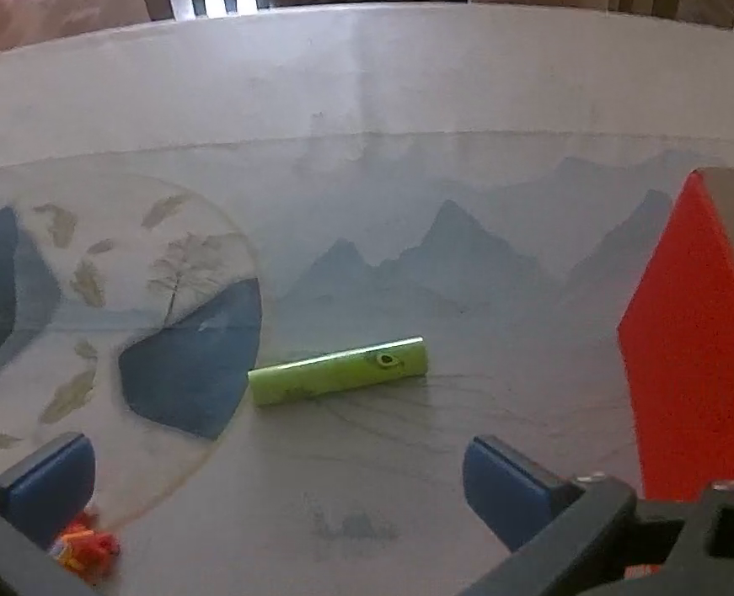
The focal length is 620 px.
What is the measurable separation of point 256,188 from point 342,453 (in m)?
0.18

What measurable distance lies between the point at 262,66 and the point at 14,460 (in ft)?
1.08

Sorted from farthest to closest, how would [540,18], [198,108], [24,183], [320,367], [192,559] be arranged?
[540,18]
[198,108]
[24,183]
[320,367]
[192,559]

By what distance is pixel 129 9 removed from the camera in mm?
2182

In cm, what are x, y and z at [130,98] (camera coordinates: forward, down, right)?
(43.4, -15.2, -17.5)

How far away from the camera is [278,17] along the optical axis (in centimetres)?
49.5

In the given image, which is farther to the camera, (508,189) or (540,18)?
(540,18)

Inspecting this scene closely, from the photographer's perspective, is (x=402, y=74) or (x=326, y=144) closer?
(x=326, y=144)

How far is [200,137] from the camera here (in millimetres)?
400

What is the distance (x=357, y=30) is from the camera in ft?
1.56

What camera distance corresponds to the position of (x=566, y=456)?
10.39 inches

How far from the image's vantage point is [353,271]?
32.8 cm

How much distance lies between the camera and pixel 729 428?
7.25 inches

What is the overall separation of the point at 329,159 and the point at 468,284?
0.407ft

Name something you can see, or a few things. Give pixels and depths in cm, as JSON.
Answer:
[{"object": "green tube", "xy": [338, 372], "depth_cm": 27.6}, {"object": "red box", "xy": [709, 370], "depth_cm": 20.2}]

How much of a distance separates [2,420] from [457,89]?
355 millimetres

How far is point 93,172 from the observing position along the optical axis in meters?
0.38

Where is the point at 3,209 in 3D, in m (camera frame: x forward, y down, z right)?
(0.368, -0.060, -0.241)
